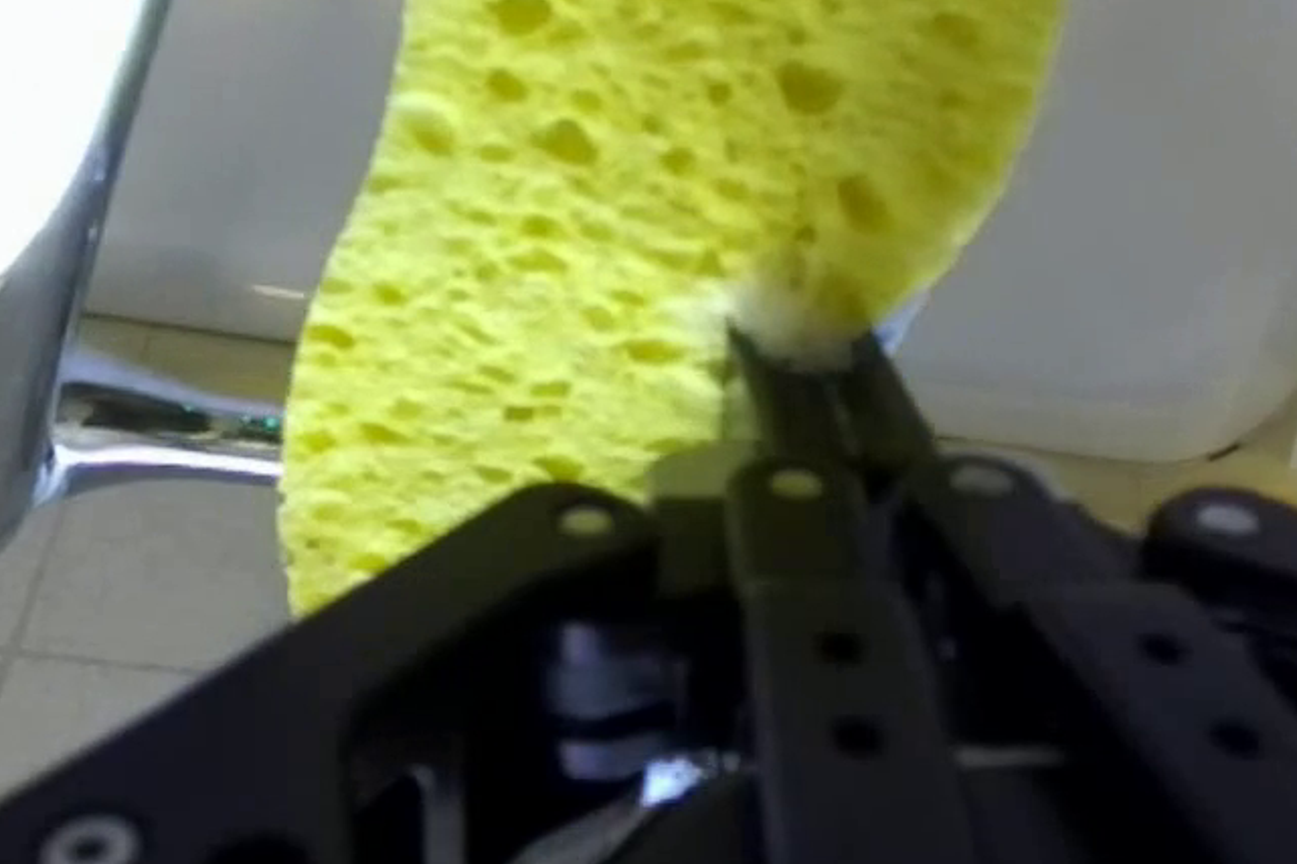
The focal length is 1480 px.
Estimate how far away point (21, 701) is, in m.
0.326
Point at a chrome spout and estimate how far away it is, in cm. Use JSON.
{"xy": [27, 39], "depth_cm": 16.4}
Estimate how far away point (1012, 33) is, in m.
0.139
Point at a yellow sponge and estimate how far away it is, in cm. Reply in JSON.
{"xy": [699, 39], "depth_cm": 14.0}
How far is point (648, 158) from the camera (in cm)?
14.3
